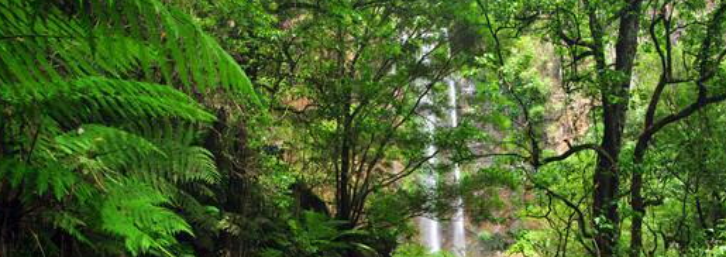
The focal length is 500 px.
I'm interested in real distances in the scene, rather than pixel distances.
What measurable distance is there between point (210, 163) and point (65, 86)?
6.27 feet

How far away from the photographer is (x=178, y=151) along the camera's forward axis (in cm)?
300

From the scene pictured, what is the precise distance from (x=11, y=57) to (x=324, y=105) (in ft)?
21.4

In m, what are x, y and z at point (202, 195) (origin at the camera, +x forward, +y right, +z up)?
(5.06, -1.58, -0.66)

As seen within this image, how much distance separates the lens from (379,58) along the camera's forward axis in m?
9.52

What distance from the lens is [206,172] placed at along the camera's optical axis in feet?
10.7

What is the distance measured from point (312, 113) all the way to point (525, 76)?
49.7 feet

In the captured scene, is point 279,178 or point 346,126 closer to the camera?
point 279,178

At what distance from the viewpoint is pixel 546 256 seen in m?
6.21

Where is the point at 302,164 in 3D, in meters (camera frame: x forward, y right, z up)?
(8.36, -0.99, -0.59)

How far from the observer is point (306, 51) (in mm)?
7225

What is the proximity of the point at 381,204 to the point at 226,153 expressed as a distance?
471cm

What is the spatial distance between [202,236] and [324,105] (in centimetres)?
352

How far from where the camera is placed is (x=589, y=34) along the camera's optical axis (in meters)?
7.24

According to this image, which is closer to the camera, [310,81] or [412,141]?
[310,81]

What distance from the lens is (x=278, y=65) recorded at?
690 centimetres

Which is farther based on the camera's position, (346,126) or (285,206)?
(346,126)

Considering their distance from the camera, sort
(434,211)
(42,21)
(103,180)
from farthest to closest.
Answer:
(434,211)
(103,180)
(42,21)

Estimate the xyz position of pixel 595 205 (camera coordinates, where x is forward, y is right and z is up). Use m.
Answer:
(6.64, 3.15, -1.04)

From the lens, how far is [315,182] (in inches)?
326

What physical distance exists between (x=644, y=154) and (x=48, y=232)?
21.7ft

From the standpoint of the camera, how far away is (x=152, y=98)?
1.52m

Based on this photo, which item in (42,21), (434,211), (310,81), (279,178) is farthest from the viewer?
(434,211)
